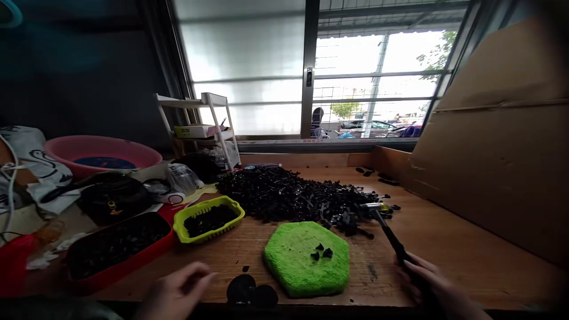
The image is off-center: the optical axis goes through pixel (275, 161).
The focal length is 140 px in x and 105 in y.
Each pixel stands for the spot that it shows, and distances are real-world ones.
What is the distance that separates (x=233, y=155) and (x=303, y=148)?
1.509 feet

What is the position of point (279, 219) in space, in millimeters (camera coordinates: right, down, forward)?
(14, 250, 450)

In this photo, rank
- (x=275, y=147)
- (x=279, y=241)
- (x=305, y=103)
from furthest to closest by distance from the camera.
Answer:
(x=275, y=147) > (x=305, y=103) > (x=279, y=241)

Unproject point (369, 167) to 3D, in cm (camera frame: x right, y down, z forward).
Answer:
(64.4, 6.0, 95.3)

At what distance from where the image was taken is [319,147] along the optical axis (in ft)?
3.097

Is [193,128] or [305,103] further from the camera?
[305,103]

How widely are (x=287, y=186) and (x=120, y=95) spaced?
46.32 inches

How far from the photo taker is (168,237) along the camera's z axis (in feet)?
1.176

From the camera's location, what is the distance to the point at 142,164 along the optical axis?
0.776m

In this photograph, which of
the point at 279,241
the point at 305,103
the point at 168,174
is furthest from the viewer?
the point at 305,103

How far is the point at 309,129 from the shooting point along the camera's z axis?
0.903 meters

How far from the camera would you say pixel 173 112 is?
32.27 inches

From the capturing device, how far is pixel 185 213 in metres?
0.460

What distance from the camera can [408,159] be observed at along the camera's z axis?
65.5 centimetres

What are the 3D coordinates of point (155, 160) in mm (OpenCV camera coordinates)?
(-682, -3, 793)

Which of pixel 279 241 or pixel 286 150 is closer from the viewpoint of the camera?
pixel 279 241

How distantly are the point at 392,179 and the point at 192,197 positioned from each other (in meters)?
1.022

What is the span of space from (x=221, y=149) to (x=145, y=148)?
0.430 metres

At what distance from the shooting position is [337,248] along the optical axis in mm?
324

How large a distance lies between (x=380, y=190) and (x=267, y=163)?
65.5cm

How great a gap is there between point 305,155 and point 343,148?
264 millimetres

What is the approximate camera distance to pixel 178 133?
0.703m

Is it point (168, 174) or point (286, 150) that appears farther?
point (286, 150)
